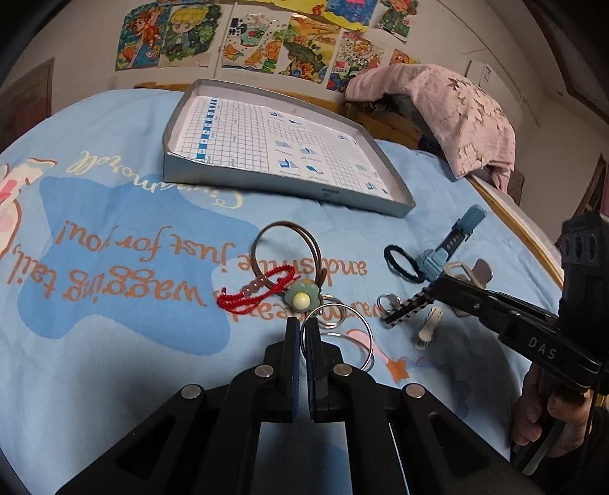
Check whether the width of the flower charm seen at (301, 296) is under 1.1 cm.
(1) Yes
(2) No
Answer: (2) No
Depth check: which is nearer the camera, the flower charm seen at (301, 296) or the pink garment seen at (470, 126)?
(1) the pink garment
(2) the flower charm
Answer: (2) the flower charm
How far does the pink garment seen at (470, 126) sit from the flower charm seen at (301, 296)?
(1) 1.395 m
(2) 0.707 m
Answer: (2) 0.707 m
